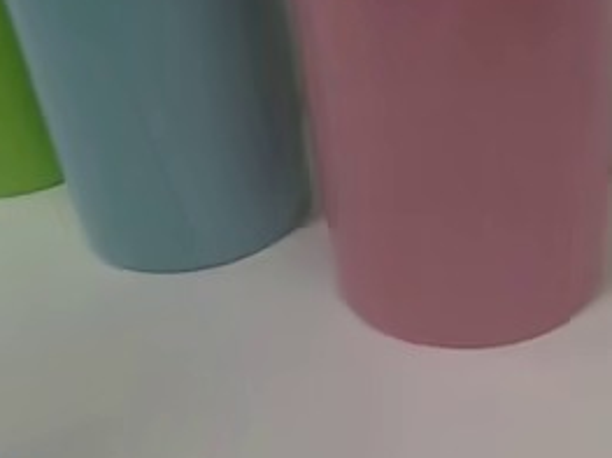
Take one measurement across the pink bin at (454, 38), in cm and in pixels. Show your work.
True span ≈ 13.9 cm
Edges: (308, 86), (610, 86)
Apparent span = 610 − 308 = 302 px
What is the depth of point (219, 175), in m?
0.510
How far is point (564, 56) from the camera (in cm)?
38.5
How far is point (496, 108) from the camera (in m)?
0.388
